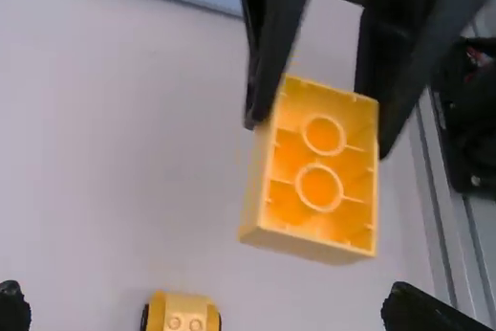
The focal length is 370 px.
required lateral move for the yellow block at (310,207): right
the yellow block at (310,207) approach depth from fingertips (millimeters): 13
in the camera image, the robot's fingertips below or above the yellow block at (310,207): below
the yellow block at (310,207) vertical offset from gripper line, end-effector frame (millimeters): up: 21
